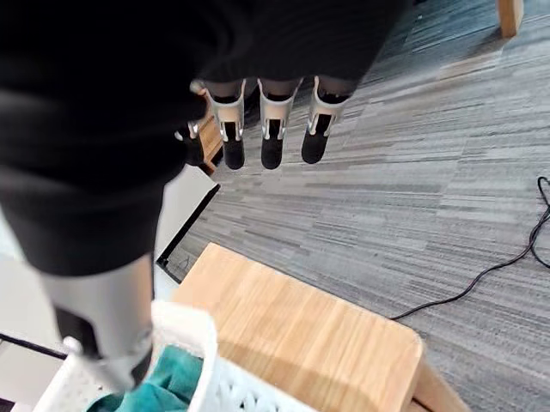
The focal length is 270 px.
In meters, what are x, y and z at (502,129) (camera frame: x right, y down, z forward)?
(0.761, -0.302, 0.877)

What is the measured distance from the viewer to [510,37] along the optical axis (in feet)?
3.624

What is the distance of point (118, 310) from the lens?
0.068m

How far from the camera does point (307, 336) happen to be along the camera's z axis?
0.289m

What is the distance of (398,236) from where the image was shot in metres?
0.882

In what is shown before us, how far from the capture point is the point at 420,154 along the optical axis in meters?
1.034

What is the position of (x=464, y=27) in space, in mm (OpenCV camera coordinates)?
(996, -990, 1362)

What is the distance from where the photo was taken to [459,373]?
58.3cm

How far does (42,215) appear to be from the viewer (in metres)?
0.050

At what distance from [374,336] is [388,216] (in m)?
0.790

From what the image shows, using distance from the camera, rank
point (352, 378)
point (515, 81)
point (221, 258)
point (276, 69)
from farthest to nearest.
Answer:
point (515, 81) → point (221, 258) → point (352, 378) → point (276, 69)

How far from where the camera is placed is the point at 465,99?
3.472ft

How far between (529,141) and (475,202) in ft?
0.838

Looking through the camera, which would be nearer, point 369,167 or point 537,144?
point 537,144

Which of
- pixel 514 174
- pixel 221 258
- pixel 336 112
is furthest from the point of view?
pixel 514 174

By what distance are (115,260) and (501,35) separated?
5.610ft

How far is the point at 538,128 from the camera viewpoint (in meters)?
0.805

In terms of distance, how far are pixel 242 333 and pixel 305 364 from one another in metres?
0.104

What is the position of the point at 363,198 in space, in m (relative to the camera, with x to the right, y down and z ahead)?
(0.378, -0.092, 1.081)

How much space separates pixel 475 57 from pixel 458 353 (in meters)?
1.251

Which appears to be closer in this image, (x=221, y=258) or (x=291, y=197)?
(x=221, y=258)

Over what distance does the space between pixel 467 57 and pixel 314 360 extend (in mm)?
1533

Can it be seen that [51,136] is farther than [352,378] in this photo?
No
